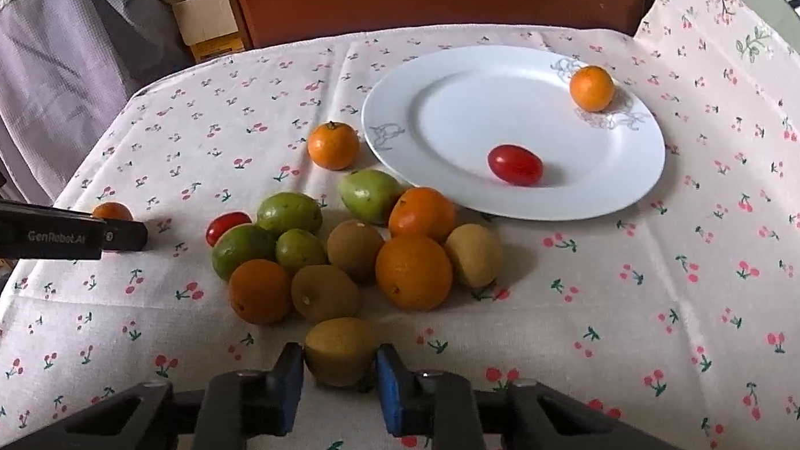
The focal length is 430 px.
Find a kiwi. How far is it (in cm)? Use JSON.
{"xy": [340, 349], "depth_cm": 13.6}
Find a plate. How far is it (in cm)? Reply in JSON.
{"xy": [623, 188], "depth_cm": 19.4}
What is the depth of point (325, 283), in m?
0.175
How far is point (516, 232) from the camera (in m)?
0.202
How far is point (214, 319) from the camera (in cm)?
20.4
